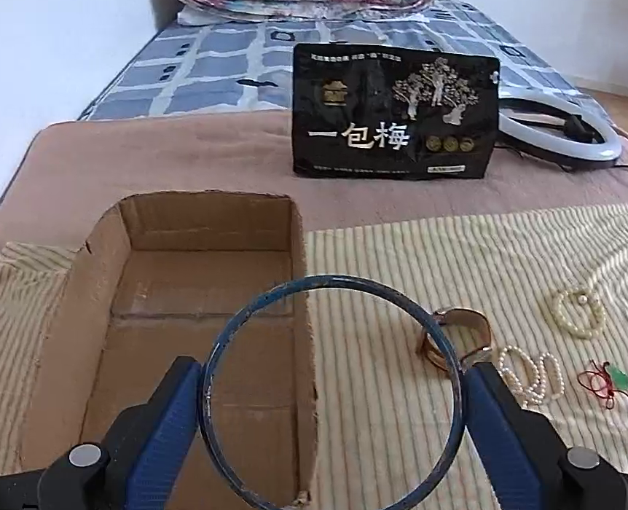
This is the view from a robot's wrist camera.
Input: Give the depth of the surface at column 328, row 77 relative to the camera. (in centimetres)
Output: 45.7 centimetres
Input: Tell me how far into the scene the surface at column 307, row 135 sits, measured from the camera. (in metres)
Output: 0.480 metres
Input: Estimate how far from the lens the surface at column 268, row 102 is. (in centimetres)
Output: 67.7 centimetres
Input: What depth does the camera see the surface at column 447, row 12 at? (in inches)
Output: 50.6 inches
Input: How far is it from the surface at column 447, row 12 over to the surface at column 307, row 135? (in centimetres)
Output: 114.2 centimetres
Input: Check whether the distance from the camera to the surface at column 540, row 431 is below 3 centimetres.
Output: no
